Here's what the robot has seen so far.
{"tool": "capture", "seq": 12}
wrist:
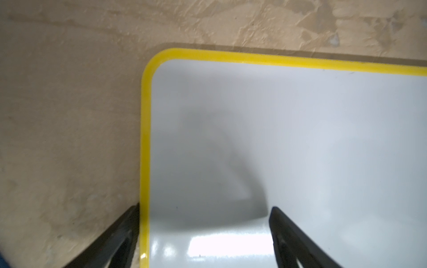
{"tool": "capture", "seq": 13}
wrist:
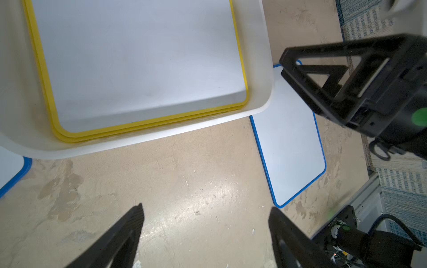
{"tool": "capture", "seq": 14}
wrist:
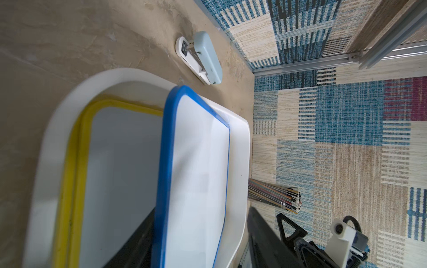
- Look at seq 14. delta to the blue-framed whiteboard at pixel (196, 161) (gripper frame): left: 0.009 m, up: 0.011 m and forward: 0.035 m
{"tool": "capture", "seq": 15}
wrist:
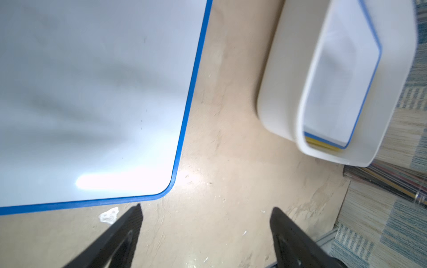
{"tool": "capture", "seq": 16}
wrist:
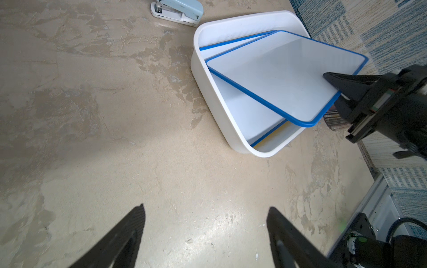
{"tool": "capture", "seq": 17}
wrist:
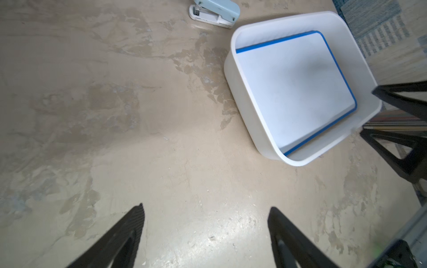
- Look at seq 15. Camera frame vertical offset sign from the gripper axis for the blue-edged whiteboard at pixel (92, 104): up
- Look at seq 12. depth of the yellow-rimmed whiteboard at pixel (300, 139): 0.092 m
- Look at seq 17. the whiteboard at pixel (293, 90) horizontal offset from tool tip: right: 0.194 m
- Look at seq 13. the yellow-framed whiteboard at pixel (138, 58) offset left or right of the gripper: left: 0.105 m
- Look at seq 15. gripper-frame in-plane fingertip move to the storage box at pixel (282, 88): right: 0.083 m and up: 0.052 m
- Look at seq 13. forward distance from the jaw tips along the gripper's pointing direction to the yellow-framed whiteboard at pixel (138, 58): 0.194 m
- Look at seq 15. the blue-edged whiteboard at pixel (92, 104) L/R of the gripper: left
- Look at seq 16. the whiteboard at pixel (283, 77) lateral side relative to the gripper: right
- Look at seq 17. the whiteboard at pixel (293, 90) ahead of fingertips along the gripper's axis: 0.272 m
